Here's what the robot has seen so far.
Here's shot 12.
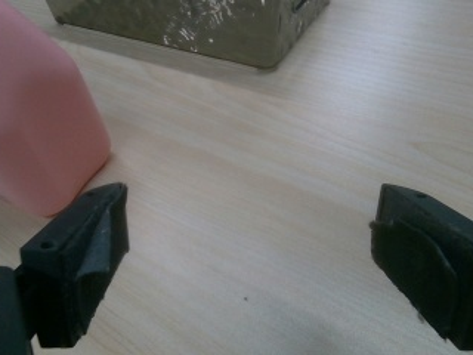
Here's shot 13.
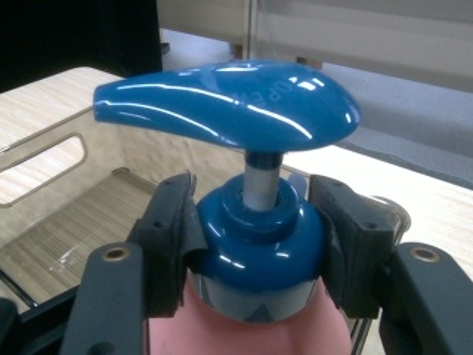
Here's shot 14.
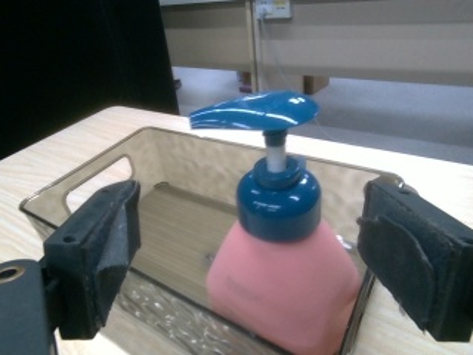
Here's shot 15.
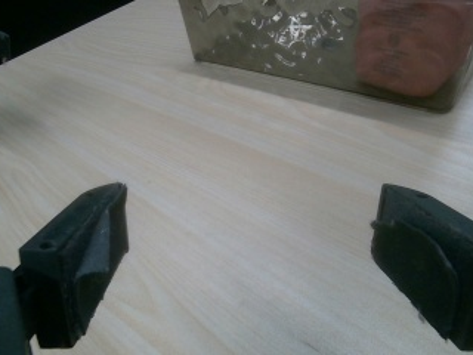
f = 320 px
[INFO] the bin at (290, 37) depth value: 270 mm.
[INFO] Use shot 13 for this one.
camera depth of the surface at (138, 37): 1251 mm.
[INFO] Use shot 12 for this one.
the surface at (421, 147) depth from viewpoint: 195 mm.
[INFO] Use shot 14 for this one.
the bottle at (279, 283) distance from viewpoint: 141 mm.
